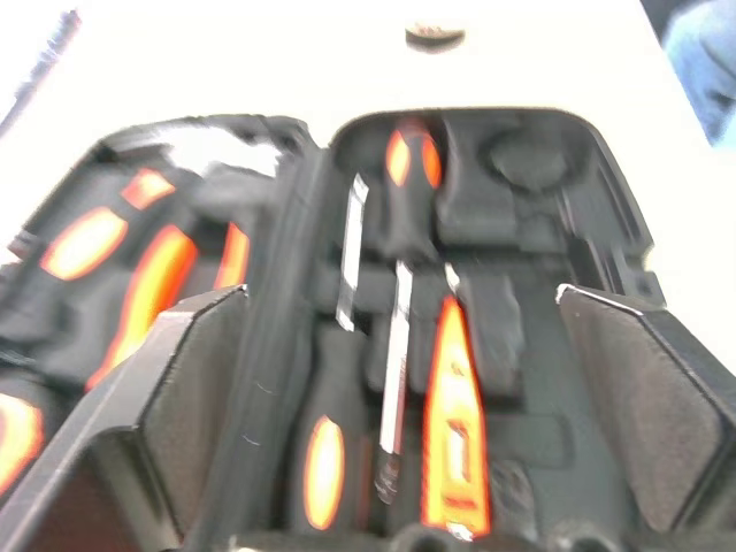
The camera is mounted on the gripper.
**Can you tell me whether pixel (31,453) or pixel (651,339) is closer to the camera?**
Pixel (651,339)

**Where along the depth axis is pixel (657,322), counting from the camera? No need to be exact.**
7 cm

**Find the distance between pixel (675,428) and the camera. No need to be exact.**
6 cm

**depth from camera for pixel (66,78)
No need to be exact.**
39 cm

